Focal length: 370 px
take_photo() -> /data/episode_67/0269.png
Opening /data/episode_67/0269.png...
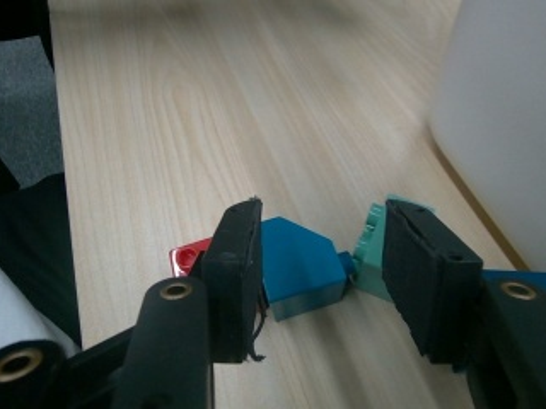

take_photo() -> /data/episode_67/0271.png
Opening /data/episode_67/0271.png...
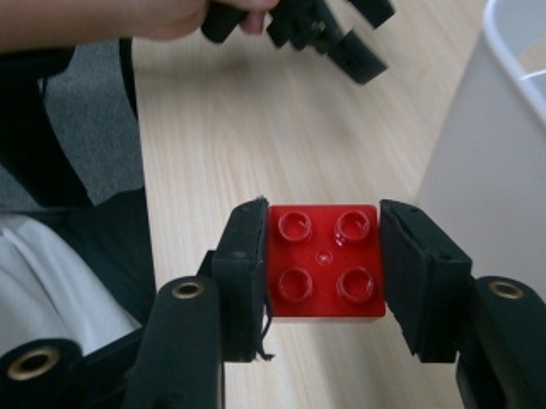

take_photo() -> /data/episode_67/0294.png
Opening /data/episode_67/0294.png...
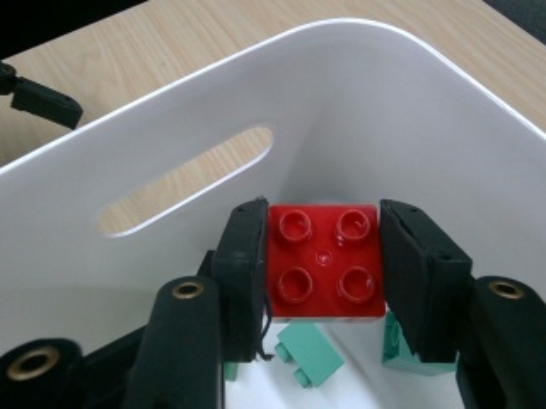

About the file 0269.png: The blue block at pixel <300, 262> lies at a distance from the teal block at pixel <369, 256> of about 25mm.
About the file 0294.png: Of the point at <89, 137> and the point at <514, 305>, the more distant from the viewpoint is the point at <89, 137>.
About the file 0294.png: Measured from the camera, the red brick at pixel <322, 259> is 102mm away.
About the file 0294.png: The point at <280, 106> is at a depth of 156mm.
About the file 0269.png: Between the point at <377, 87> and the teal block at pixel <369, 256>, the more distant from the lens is the point at <377, 87>.
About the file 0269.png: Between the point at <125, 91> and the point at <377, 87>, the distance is 153mm.
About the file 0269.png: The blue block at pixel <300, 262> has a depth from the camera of 133mm.
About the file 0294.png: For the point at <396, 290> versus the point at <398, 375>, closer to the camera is the point at <396, 290>.
